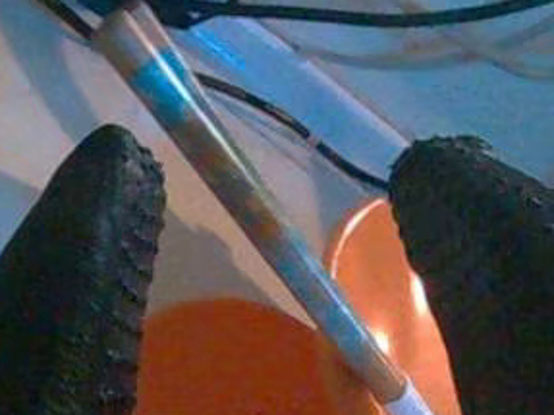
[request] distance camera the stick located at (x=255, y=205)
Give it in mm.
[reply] The depth is 136 mm.
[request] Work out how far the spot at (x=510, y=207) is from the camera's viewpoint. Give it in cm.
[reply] Its depth is about 8 cm.
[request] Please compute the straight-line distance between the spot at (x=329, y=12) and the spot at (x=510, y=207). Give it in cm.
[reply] Best guess: 31 cm.
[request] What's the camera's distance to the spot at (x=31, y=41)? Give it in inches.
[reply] I'd estimate 12 in.
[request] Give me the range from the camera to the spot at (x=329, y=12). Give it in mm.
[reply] The camera is 373 mm from the spot at (x=329, y=12).
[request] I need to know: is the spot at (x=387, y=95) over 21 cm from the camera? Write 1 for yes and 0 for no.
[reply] 1
